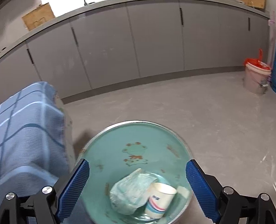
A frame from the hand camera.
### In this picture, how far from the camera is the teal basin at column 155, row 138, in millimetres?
307

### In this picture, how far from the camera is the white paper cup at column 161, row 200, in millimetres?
304

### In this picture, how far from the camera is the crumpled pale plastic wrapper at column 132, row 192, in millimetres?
338

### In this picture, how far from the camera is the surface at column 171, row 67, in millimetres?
1202

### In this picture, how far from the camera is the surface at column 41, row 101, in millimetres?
294

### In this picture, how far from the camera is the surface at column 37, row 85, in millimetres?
419

